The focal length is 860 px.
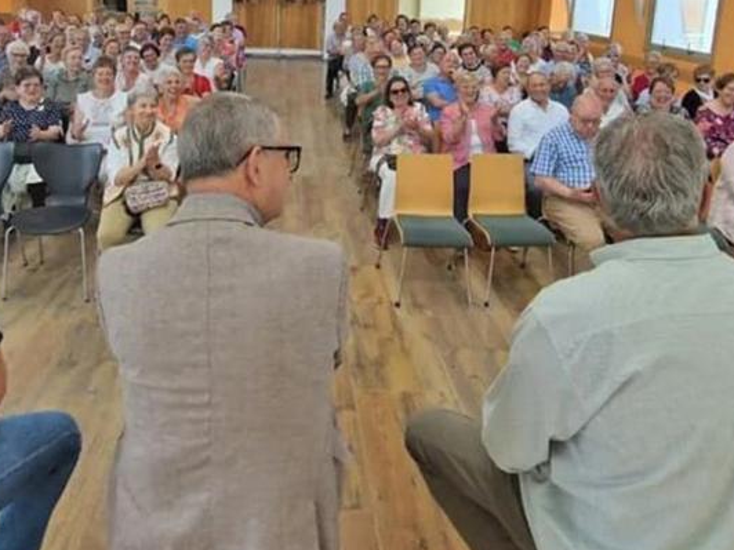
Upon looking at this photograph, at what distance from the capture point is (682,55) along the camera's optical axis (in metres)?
11.5

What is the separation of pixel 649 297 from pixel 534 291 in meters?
3.72

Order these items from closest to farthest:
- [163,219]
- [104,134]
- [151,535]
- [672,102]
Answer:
[151,535], [163,219], [104,134], [672,102]

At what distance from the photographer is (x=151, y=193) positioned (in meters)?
4.43

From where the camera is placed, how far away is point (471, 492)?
1922 millimetres

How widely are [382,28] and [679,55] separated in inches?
162

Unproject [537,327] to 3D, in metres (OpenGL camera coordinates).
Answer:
(0.29, -0.09, -1.48)

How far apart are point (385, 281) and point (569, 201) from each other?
1.14 meters

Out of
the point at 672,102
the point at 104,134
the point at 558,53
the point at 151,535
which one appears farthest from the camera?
the point at 558,53

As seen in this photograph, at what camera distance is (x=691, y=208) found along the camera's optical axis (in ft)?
5.08

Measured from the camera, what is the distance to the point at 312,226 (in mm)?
6168

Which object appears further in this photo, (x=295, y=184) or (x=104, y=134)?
(x=295, y=184)

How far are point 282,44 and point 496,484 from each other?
18.2m

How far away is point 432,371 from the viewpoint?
12.9ft

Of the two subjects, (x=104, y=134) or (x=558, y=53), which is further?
(x=558, y=53)

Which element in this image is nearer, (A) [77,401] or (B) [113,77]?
(A) [77,401]

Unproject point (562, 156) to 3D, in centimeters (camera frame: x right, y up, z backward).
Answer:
(108, 66, -481)

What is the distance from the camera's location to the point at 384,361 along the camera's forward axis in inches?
158

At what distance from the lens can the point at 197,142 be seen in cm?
160

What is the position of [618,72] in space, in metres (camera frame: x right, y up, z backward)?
(2.31, 1.87, -8.02)

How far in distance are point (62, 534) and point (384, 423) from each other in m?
1.31

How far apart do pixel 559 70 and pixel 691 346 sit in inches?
257

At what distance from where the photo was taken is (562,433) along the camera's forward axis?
1510mm
